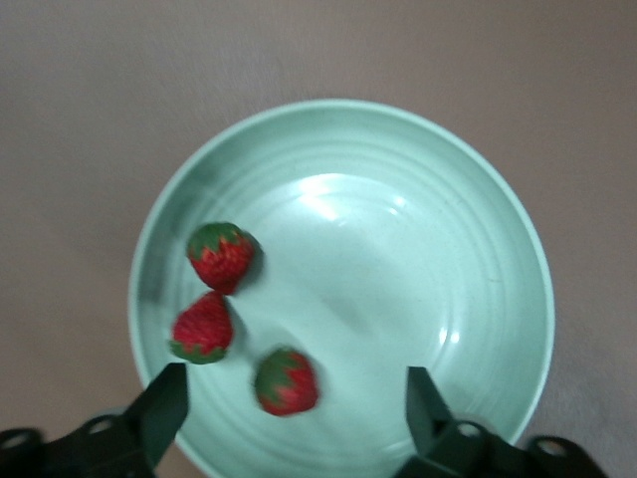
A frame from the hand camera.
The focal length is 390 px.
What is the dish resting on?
A plain brownish-grey surface.
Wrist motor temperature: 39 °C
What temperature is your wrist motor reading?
39 °C
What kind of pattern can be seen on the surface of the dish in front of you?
It has concentric circular rings.
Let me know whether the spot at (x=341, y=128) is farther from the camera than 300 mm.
no
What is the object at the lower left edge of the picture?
It is one of your black gripper fingers.
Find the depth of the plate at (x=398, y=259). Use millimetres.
196 mm
